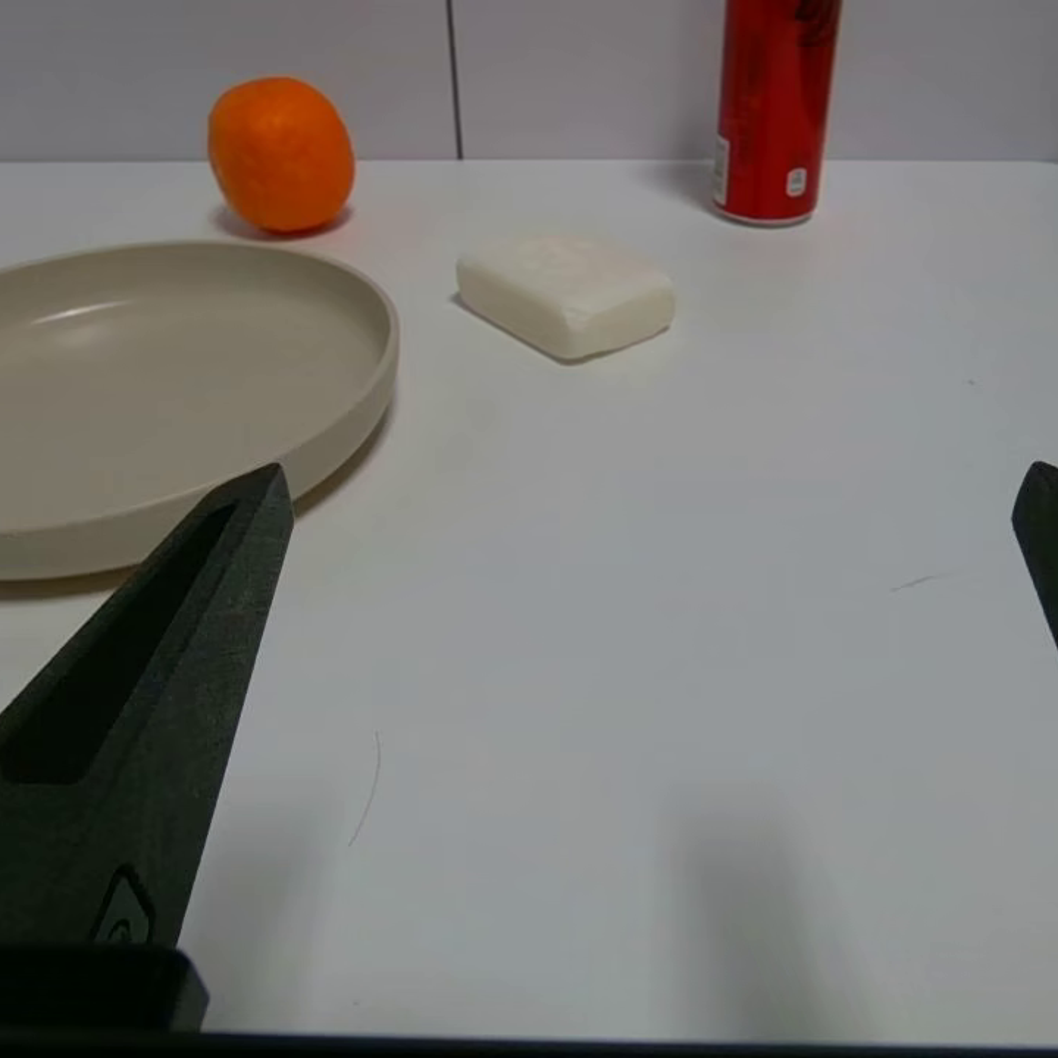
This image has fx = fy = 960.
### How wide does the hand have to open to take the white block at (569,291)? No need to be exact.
Best guess: 97 mm.

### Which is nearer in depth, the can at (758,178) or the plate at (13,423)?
I'd say the plate.

